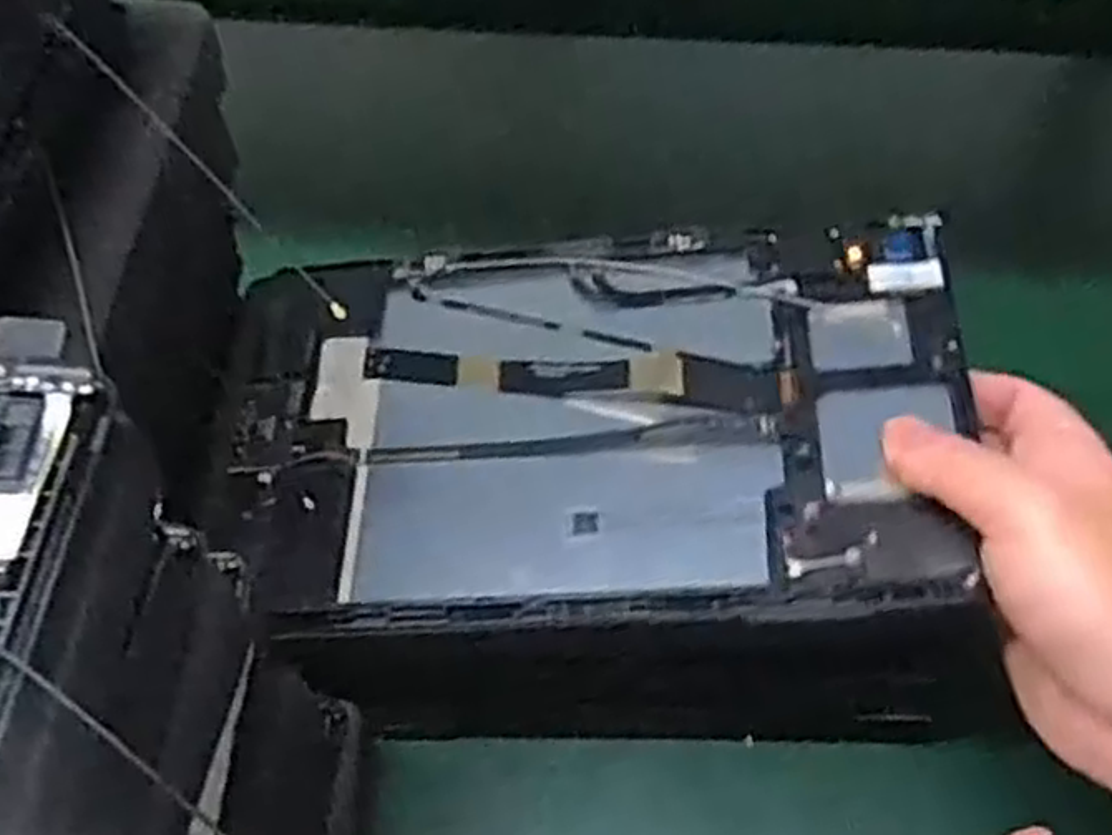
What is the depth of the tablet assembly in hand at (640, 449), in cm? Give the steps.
Edge pixels: (217, 459), (966, 401)
Real size ≈ 24.2 cm
Size in the image = √((966 − 217)² + (459 − 401)²) = 751 px
Focal length ≈ 1160 px
Distance = focal length × real size ÷ size in the image = 1160 × 24.2 ÷ 751 = 37.4 cm
